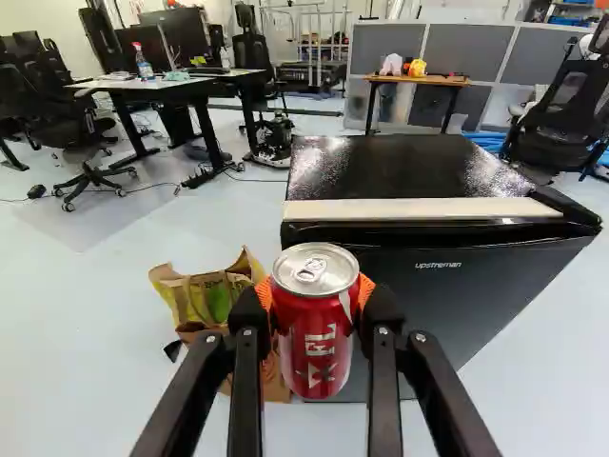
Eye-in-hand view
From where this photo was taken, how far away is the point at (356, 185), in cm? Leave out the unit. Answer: 41.2
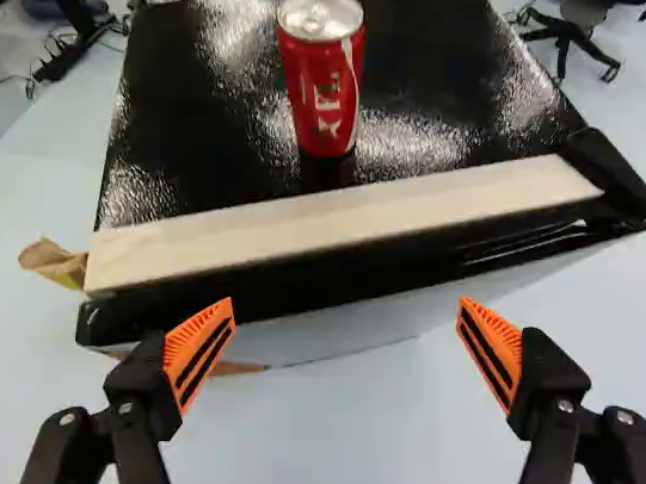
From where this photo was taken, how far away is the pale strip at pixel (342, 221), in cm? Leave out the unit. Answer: 23.4
